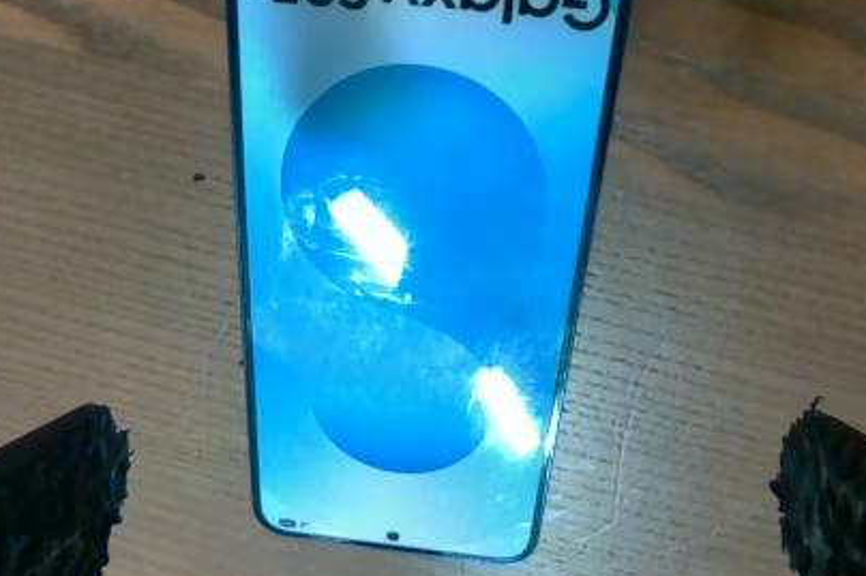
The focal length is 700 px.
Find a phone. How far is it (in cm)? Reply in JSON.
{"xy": [425, 22], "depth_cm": 13.1}
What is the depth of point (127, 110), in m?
0.15
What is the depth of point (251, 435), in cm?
17.5
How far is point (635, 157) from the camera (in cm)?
14.6
